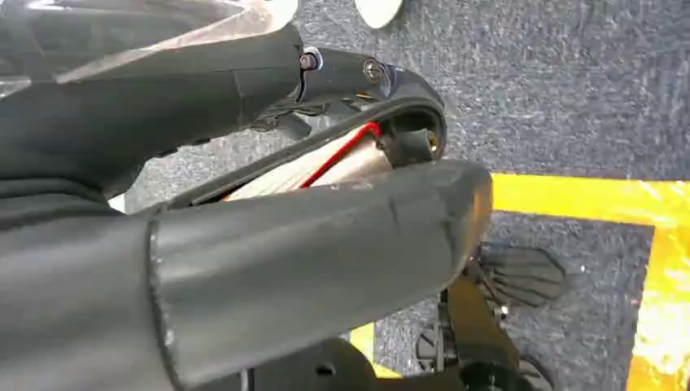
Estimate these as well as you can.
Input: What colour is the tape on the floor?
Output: Yellow
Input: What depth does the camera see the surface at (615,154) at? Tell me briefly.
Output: 49.1 centimetres or so.
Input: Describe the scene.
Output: Large black robotic fingers fill the left and middle of the view, with a pale item that has a red edge visible between them. Below is a speckled grey carpet marked with bright tape lines. Dark wheels or feet of some equipment show near the bottom.
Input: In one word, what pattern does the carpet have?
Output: Speckled
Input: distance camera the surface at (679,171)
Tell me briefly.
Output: Looks like 45.5 centimetres.
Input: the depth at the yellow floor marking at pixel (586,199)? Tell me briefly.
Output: Looks like 51.7 centimetres.
